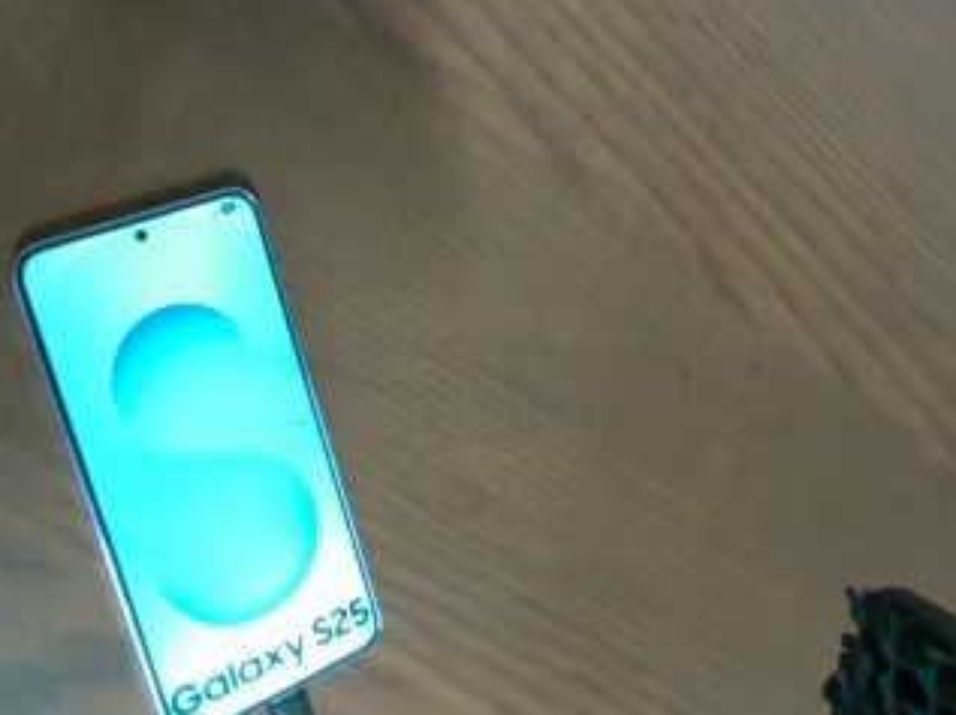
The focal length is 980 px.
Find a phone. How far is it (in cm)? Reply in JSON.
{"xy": [152, 291], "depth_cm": 26.8}
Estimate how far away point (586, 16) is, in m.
0.350
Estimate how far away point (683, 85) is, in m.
0.374
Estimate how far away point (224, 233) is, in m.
0.278
